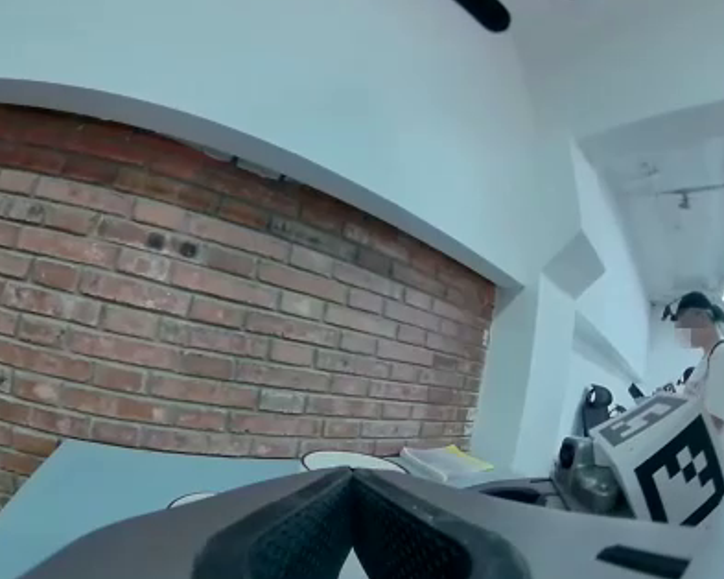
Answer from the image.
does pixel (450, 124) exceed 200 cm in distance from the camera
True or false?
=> false
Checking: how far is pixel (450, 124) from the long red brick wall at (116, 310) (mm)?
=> That's roughly 1003 mm.
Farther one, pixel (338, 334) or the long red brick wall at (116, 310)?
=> I'd go with pixel (338, 334).
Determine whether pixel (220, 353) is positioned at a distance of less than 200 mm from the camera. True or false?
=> false
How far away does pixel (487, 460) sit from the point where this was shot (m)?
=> It's roughly 0.849 m from the lens.
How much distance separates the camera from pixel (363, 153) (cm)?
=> Depth: 62.3 cm.
